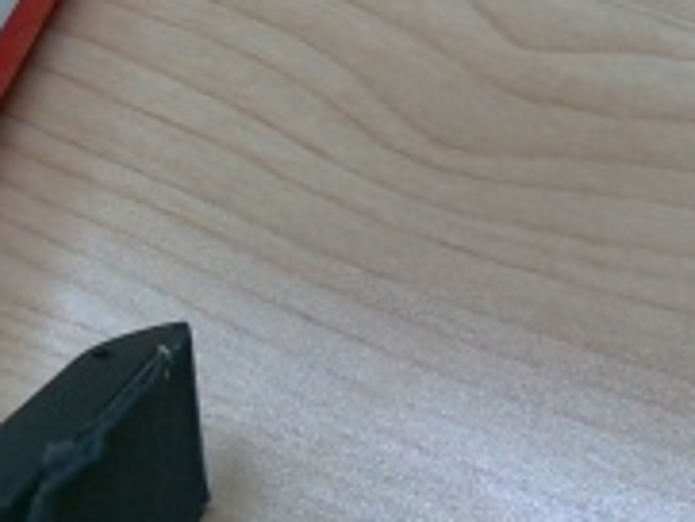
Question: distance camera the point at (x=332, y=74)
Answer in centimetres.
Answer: 14.1 centimetres

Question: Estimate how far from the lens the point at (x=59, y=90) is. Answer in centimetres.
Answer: 14.5 centimetres

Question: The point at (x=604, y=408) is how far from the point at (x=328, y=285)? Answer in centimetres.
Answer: 4.2 centimetres

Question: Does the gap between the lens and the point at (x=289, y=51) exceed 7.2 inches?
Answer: No

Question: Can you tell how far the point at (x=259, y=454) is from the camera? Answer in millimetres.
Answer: 107 millimetres

